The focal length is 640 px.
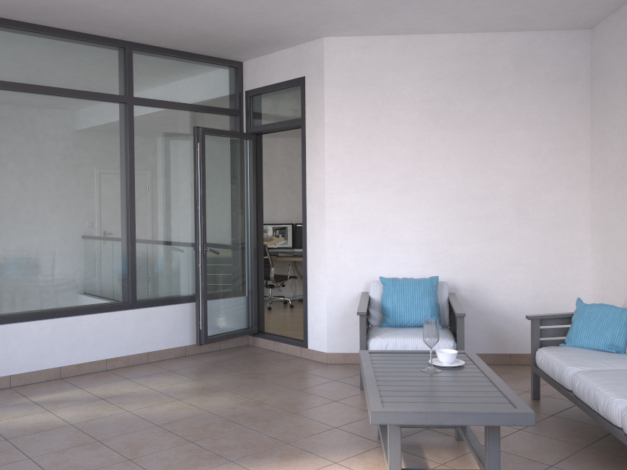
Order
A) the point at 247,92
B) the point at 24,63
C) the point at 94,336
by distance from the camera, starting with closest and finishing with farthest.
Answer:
1. the point at 24,63
2. the point at 94,336
3. the point at 247,92

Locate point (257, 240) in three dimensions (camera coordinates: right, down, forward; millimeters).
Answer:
(-569, 55, 6530)

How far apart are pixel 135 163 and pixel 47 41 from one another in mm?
1240

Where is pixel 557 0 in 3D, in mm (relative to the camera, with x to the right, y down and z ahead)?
(1799, -1735, 4767)

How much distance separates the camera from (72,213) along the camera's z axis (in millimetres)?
5337

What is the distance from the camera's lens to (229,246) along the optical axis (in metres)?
6.18

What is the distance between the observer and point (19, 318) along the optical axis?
16.5ft

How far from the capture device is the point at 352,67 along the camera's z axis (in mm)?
5631

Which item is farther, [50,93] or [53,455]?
[50,93]

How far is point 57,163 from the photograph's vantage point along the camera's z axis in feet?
17.2

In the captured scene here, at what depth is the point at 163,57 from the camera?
5.90 metres

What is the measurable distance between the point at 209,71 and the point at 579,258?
384 centimetres

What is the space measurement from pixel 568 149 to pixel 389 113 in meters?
1.56

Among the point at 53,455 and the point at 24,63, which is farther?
the point at 24,63

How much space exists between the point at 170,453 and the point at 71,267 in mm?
2335

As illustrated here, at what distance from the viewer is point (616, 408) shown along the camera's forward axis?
329 cm

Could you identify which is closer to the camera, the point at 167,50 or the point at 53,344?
the point at 53,344

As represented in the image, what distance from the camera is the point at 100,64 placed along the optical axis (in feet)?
18.0

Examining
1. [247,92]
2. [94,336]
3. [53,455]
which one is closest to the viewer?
[53,455]

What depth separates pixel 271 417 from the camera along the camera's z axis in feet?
13.9

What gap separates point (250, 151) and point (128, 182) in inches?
50.9

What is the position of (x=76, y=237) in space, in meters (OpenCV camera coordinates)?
(-2.01, 0.02, 5.37)

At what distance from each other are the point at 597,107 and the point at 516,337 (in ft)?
6.82
